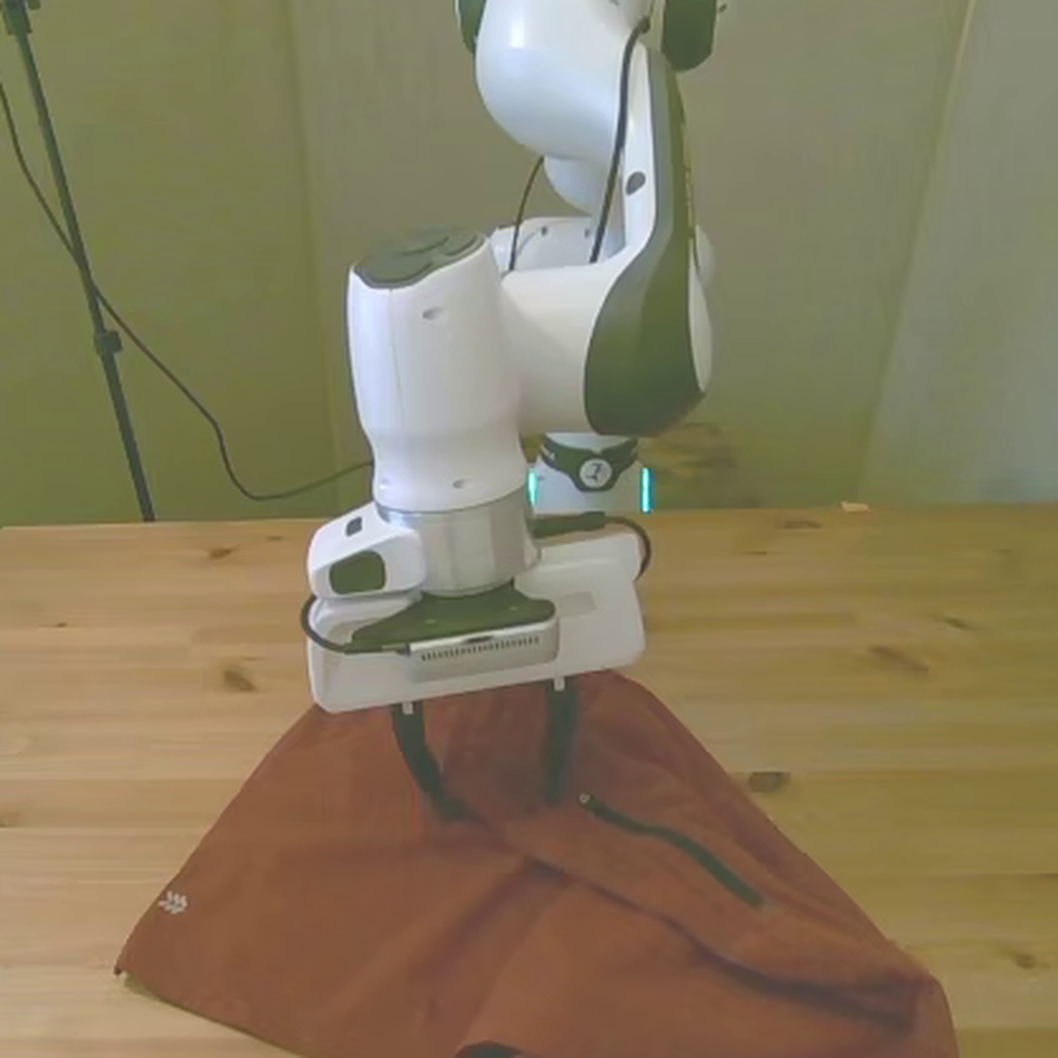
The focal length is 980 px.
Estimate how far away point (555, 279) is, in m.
0.55
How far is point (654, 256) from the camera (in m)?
0.54
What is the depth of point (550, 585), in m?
0.56
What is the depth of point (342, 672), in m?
0.58
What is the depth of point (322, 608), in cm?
55.5
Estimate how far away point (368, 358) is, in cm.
49.5
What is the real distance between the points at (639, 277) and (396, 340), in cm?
14.3
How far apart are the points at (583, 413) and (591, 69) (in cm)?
22.2
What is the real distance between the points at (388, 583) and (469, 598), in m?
0.05
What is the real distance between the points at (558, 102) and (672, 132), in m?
0.09
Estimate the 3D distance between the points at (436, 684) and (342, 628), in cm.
6.7
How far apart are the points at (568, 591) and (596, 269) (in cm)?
18.1
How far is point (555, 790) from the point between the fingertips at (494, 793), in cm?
4.1
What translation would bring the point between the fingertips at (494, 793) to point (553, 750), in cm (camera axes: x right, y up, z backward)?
3.5, 3.2, 2.5
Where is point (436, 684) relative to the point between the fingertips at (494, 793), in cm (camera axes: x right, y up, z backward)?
-3.8, 7.7, 5.8
